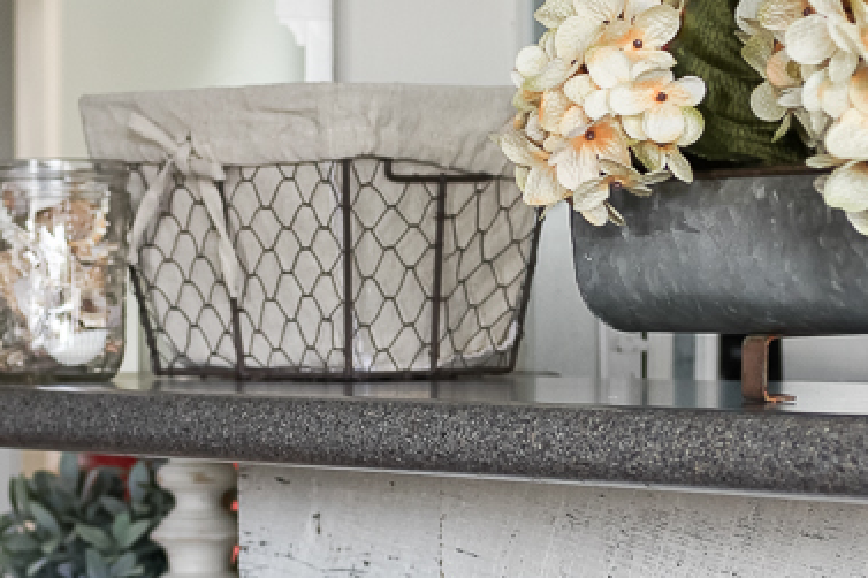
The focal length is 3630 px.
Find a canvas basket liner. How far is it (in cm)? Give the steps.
Location: (321, 226)
Edge pixels: (90, 150), (530, 261)
Size in pixels = √((530 - 90)² + (261 - 150)²) = 454 px
Real size ≈ 27.0 cm
Distance from the camera = focal length · real size / size in pixels = 3630 · 27.0 / 454 = 215.9 cm
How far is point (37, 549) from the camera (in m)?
2.74
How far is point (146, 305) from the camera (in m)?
2.21
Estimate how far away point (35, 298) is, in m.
2.17
